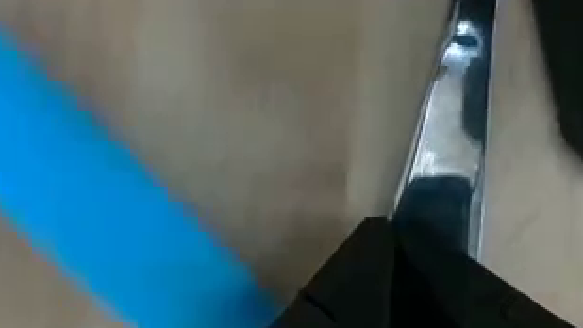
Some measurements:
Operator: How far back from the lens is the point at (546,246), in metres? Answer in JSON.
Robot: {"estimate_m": 0.104}
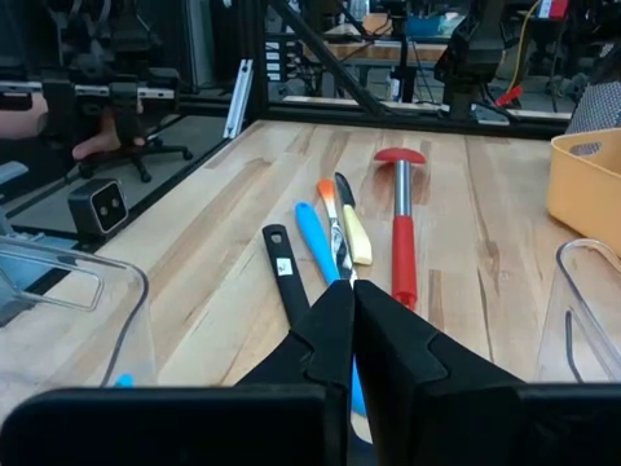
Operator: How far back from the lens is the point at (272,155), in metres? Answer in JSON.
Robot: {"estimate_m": 0.627}
